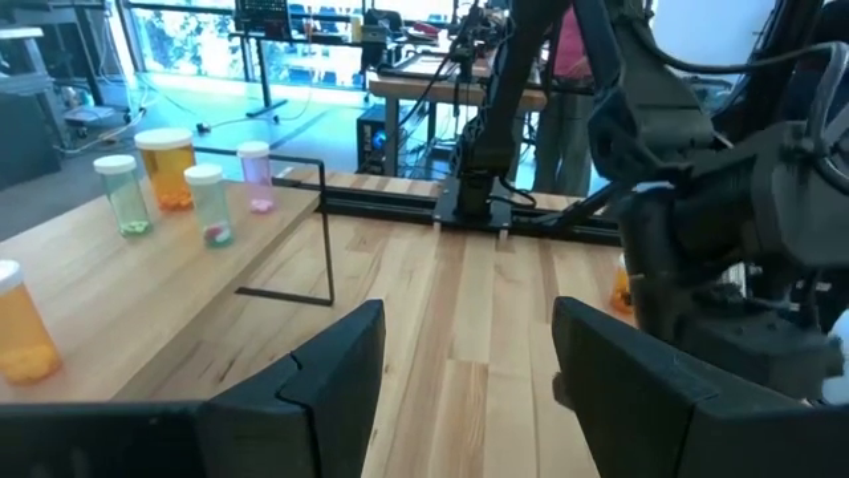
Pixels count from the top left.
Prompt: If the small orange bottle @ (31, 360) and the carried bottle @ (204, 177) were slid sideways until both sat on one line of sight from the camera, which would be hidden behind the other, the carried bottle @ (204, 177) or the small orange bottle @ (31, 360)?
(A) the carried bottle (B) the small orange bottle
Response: (A)

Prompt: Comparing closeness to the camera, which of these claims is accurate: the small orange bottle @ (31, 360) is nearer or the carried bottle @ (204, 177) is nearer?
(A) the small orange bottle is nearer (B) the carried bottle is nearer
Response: (A)

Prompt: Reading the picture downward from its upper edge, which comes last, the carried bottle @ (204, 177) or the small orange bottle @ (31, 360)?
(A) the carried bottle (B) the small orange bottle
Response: (B)

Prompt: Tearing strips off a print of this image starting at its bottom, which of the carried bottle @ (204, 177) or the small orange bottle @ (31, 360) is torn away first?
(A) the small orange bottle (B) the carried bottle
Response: (A)

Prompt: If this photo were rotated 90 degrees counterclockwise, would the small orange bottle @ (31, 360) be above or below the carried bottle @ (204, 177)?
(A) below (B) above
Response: (A)

